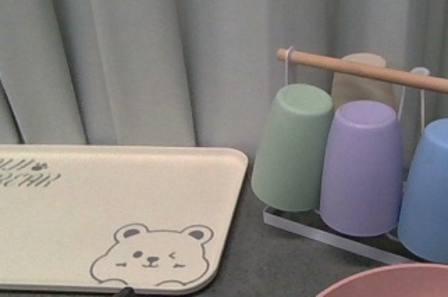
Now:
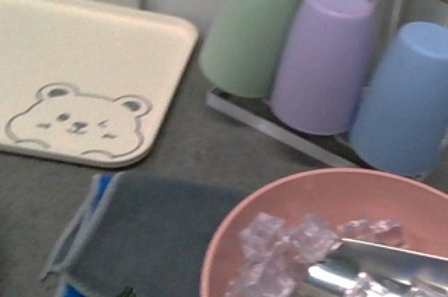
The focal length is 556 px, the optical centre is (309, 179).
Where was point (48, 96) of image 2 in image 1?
[123, 237]
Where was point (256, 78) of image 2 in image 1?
[303, 193]
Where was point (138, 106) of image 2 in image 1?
[202, 234]
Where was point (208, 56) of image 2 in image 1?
[257, 180]
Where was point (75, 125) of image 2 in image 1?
[149, 260]
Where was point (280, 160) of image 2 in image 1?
[337, 265]
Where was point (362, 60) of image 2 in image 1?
[396, 162]
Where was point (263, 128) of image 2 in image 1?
[318, 237]
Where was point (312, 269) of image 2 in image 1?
out of view
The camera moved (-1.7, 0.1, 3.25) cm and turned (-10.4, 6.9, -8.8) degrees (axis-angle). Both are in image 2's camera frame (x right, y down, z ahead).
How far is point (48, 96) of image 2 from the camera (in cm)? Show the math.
Same point in image 1: (123, 237)
Lens distortion: small
Without the rotation = (123, 237) rotated by (10.4, -6.9, 8.8) degrees = (45, 100)
Disparity in y = 100 - 96 = 4 px, too small to triangulate
Depth ≈ 52.5 cm
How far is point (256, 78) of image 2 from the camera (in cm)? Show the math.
Same point in image 1: (303, 193)
Lens distortion: small
Without the rotation = (303, 193) rotated by (10.4, -6.9, 8.8) degrees = (241, 85)
Disparity in x = 241 - 256 = -15 px
Pixels from centre = 241 - 309 = -68 px
Depth = (focal length * move right - pixels from centre * move ahead) / disparity = (556 * (-1.7) - (-68) * 3.25) / (-15) = (-945.2 - (-221)) / (-15) = -724.2 / (-15) = 48.3 cm
